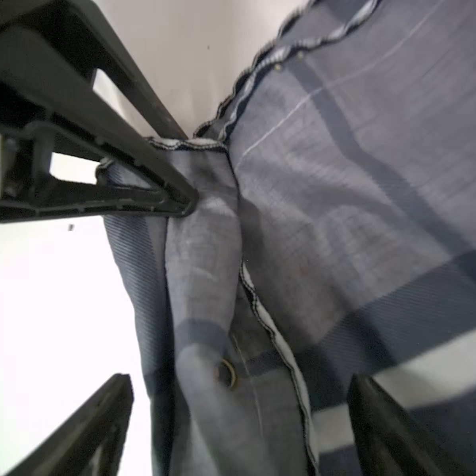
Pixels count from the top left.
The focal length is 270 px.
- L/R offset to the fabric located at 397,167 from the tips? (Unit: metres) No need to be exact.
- Right by 0.06 metres.
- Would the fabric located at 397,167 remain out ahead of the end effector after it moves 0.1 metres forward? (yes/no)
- No.
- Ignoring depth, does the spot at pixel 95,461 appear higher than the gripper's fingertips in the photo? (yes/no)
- No.
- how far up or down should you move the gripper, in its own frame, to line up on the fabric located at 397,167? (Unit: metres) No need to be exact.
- Up by 0.06 metres.
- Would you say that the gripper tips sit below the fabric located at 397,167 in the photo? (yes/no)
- Yes.
